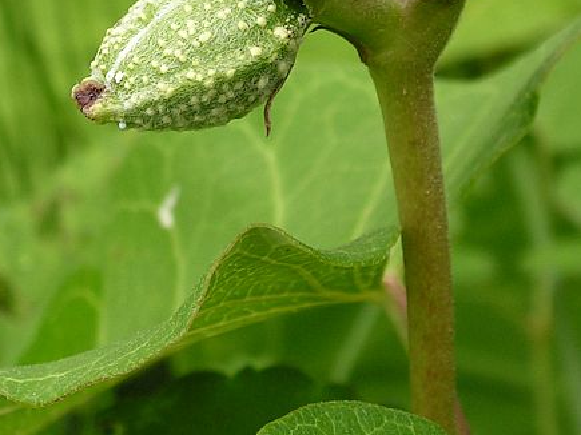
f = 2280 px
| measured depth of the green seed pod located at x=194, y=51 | 0.14 metres |
